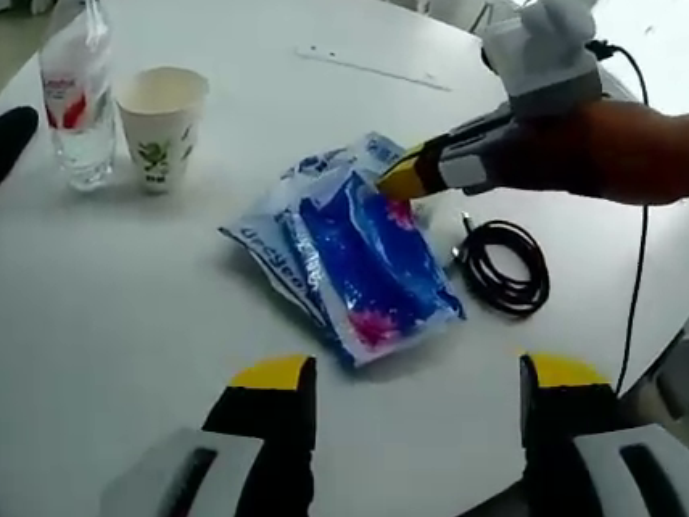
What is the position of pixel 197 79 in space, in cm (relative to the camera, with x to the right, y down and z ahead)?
(-11.8, -12.5, 21.2)

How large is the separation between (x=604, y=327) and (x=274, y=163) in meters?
0.402

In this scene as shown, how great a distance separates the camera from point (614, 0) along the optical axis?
144.4 cm

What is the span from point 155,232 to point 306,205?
121mm

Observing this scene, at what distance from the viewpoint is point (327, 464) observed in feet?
0.582

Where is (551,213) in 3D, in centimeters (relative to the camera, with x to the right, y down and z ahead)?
(28.6, -5.7, 40.6)

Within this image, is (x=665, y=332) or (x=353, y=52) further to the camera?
(x=353, y=52)

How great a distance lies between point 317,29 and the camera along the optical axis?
52.7cm

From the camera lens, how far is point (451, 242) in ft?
1.026

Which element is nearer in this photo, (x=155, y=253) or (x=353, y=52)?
(x=155, y=253)

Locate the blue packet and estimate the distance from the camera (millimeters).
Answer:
(348, 258), 243 millimeters

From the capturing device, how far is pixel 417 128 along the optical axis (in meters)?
0.418

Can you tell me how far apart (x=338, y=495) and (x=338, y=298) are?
0.422ft

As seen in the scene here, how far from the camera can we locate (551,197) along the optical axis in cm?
43.4

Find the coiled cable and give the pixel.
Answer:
[507,268]

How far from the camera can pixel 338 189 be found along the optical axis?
10.30 inches

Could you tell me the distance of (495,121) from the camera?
21.8 centimetres

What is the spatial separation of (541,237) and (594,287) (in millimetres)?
100

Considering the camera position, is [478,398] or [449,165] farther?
[478,398]
